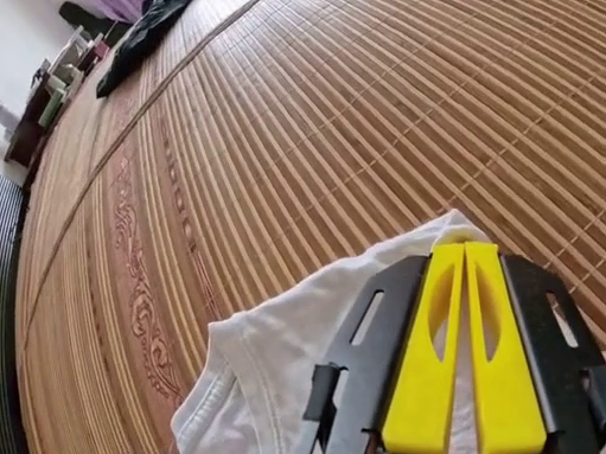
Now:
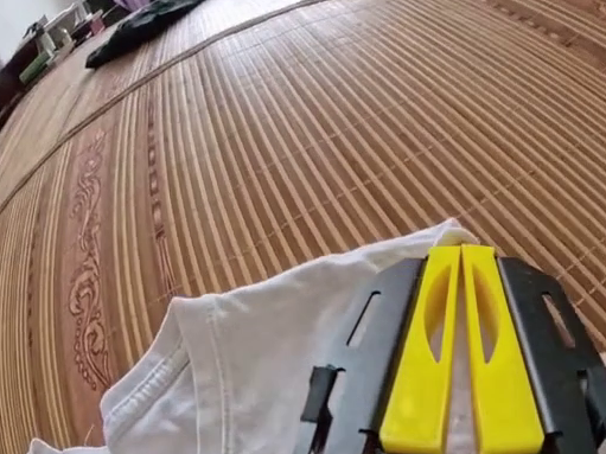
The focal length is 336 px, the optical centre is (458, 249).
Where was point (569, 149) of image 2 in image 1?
[582, 86]
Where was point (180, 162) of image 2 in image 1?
[197, 174]
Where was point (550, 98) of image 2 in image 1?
[556, 29]
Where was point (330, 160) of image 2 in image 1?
[332, 145]
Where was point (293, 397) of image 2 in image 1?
hidden
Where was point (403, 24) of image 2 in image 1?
out of view
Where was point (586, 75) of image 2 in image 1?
out of view
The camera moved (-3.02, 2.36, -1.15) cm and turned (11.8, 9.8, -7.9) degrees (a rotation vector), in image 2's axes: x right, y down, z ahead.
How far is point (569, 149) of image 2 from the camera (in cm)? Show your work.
Same point in image 1: (582, 86)
Lens distortion: too large to triangulate
Depth by eye ≈ 26.4 cm
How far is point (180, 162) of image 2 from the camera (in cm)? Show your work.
Same point in image 1: (197, 174)
Lens distortion: too large to triangulate
Depth by eye ≈ 25.5 cm
